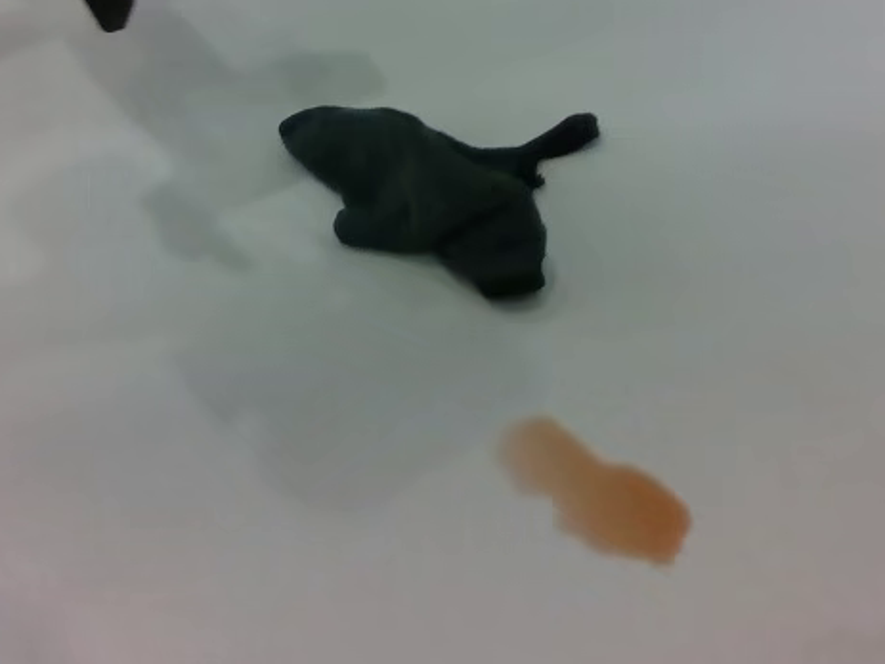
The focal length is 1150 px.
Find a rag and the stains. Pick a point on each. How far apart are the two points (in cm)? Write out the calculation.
Rag: at (419, 198), depth ≈ 45.0 cm
Stains: at (597, 490), depth ≈ 37.2 cm
Offset in the image plane ≈ 11.3 cm
Depth offset = 45.0 − 37.2 = 7.8 cm
Distance = √(offset in the image plane² + depth offset²) = √(11.3² + 7.8²) = 13.7 cm
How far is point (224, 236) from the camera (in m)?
0.475
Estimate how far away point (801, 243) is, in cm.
47.9
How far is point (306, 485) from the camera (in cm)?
37.1
